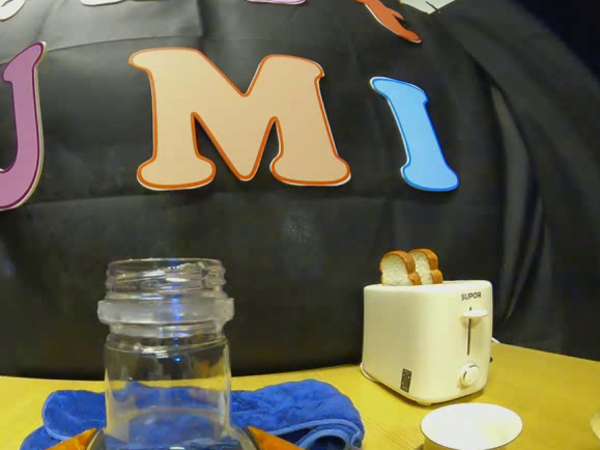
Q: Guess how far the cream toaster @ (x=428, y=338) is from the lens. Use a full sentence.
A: The depth at the cream toaster @ (x=428, y=338) is 36.8cm.
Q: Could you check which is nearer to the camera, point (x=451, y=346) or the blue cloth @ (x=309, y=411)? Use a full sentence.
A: In the depth comparison of point (x=451, y=346) and the blue cloth @ (x=309, y=411), the closer one is the blue cloth @ (x=309, y=411).
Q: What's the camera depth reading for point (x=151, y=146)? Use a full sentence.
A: Point (x=151, y=146) sits 48.9cm from the camera.
